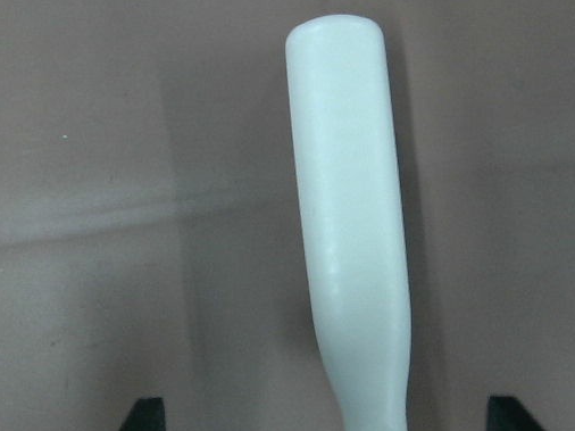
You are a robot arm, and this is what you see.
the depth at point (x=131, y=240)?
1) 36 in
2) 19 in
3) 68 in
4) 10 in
4
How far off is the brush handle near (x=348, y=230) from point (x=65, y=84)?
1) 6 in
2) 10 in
1
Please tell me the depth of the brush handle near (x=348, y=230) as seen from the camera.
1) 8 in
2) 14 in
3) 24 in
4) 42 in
1
